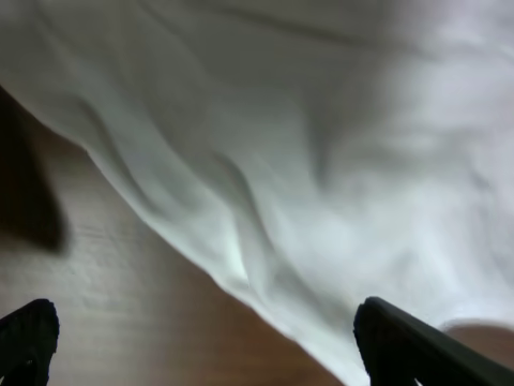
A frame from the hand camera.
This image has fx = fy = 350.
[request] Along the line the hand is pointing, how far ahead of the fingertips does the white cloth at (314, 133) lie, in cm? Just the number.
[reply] 4.0
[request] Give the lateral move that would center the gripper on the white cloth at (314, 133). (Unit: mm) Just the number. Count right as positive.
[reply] +35
